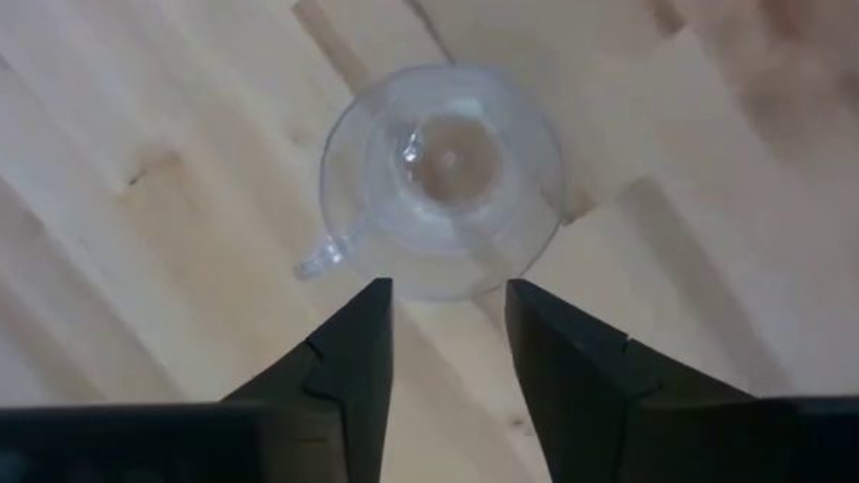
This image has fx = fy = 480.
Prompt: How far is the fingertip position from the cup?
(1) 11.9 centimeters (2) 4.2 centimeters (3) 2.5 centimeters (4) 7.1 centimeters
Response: 1

